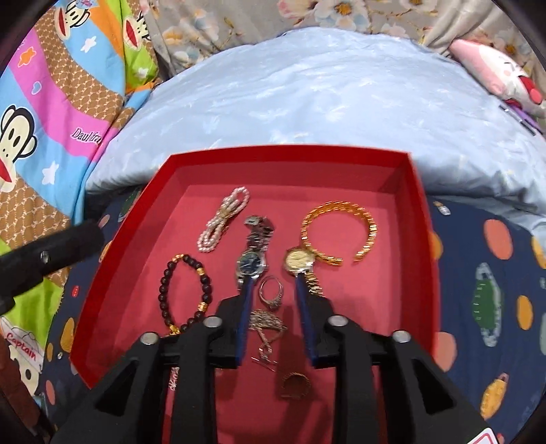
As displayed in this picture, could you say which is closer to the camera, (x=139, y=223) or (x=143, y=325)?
(x=143, y=325)

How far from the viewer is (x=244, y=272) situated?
0.511 ft

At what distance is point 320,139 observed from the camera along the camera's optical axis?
187mm

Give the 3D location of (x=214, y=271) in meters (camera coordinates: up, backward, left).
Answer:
(-0.035, -0.169, 0.050)

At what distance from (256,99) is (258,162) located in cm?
15.9

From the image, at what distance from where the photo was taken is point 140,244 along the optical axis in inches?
7.19

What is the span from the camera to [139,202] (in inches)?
6.94

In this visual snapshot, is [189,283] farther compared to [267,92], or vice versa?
[267,92]

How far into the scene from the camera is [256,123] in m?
0.23

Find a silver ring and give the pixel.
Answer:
(271,294)

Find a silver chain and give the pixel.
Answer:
(268, 323)

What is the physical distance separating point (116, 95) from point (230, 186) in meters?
0.57

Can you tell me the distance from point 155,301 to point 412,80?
0.54 metres

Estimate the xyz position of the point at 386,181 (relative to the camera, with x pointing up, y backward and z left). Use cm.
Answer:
(4.3, -16.5, -9.9)

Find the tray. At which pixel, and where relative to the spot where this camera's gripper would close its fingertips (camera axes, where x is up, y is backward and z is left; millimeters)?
(290,161), offset (97, -51, -13)

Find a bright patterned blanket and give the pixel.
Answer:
(51, 102)

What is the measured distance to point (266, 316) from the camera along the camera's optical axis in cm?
13.9

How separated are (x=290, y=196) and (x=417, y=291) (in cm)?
13.6

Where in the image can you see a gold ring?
(295, 384)

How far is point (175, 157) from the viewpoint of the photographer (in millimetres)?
207

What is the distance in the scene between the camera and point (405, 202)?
14.2 cm

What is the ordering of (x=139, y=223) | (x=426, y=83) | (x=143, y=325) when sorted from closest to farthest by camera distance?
(x=143, y=325), (x=139, y=223), (x=426, y=83)
